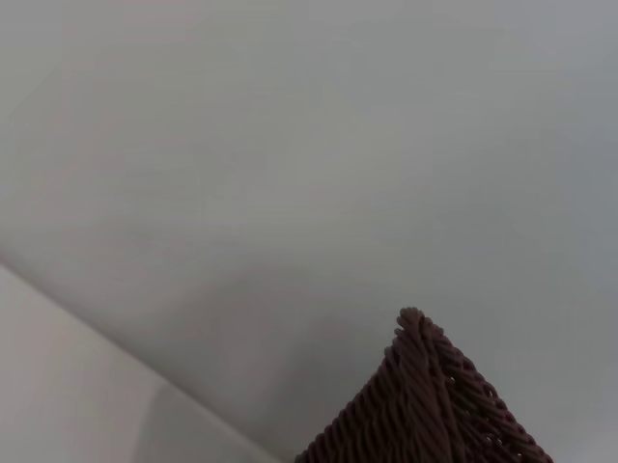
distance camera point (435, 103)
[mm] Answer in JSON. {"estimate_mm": 327}
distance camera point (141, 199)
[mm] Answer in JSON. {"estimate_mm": 332}
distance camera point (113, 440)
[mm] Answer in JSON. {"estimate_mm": 325}
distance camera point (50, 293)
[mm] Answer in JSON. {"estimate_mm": 349}
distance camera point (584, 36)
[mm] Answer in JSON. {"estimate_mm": 321}
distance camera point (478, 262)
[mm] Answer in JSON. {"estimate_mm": 364}
